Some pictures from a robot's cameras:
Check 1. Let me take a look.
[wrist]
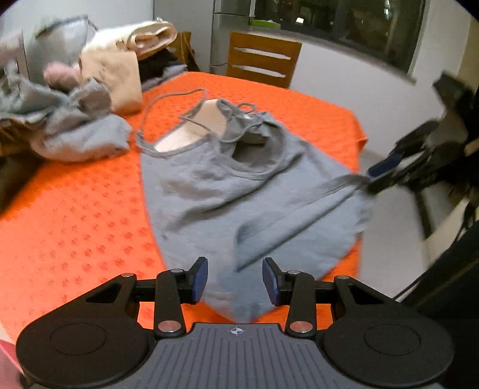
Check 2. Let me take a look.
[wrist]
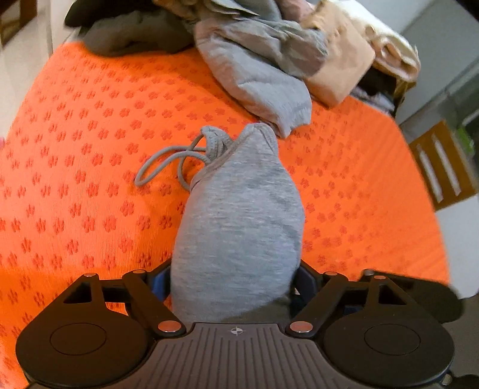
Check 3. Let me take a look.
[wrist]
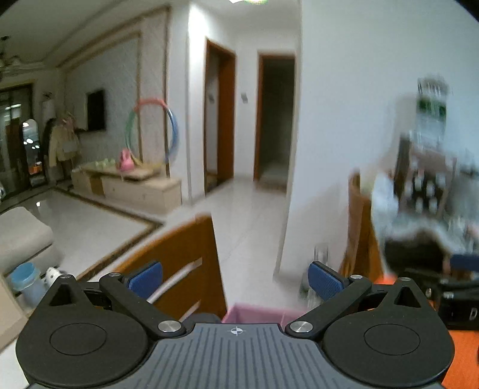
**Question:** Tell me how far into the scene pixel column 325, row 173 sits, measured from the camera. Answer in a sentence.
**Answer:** In camera coordinates, pixel column 325, row 173 has a depth of 110.1 centimeters.

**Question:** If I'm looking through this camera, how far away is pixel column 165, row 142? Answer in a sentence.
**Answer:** The range from the camera to pixel column 165, row 142 is 226.5 centimeters.

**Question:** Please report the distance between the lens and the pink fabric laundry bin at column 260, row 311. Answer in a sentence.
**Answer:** The image puts the pink fabric laundry bin at column 260, row 311 at a depth of 56.4 centimeters.

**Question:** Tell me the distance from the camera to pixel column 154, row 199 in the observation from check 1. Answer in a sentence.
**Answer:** The camera is separated from pixel column 154, row 199 in the observation from check 1 by 25.5 centimeters.

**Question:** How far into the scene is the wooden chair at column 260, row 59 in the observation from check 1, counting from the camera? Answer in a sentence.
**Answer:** The distance between the lens and the wooden chair at column 260, row 59 in the observation from check 1 is 105.0 centimeters.

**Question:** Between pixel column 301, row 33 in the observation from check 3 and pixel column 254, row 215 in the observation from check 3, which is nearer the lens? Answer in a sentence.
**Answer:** The nearer to the camera, of pixel column 254, row 215 in the observation from check 3 and pixel column 301, row 33 in the observation from check 3, is pixel column 301, row 33 in the observation from check 3.

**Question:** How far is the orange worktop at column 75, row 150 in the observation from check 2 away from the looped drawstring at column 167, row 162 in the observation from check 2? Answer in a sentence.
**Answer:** From the orange worktop at column 75, row 150 in the observation from check 2 to the looped drawstring at column 167, row 162 in the observation from check 2 it is 9.0 centimeters.

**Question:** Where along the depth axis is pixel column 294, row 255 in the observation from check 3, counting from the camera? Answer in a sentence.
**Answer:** The camera is separated from pixel column 294, row 255 in the observation from check 3 by 133.8 centimeters.

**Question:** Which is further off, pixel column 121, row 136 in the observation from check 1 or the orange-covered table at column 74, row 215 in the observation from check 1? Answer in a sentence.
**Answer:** Of pixel column 121, row 136 in the observation from check 1 and the orange-covered table at column 74, row 215 in the observation from check 1, the one farther from the camera is pixel column 121, row 136 in the observation from check 1.

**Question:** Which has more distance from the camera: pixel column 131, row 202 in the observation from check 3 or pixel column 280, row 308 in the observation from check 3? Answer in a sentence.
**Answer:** From the camera's viewpoint, the farther of pixel column 280, row 308 in the observation from check 3 and pixel column 131, row 202 in the observation from check 3 is pixel column 131, row 202 in the observation from check 3.

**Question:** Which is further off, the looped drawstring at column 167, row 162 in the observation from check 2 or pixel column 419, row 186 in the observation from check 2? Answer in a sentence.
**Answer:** Of the looped drawstring at column 167, row 162 in the observation from check 2 and pixel column 419, row 186 in the observation from check 2, the one sitting further away is pixel column 419, row 186 in the observation from check 2.

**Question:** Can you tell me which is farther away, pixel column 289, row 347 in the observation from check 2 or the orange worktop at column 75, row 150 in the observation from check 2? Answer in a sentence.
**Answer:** In terms of distance to the camera, between pixel column 289, row 347 in the observation from check 2 and the orange worktop at column 75, row 150 in the observation from check 2 the larger belongs to the orange worktop at column 75, row 150 in the observation from check 2.

